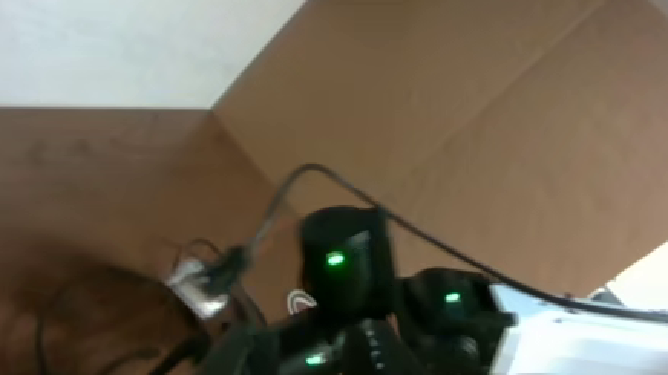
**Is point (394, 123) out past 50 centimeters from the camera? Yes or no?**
yes

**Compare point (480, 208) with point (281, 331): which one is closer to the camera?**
point (281, 331)

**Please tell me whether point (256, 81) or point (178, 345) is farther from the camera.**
point (256, 81)

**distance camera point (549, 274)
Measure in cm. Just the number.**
98.8

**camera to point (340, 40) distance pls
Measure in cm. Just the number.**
103.0

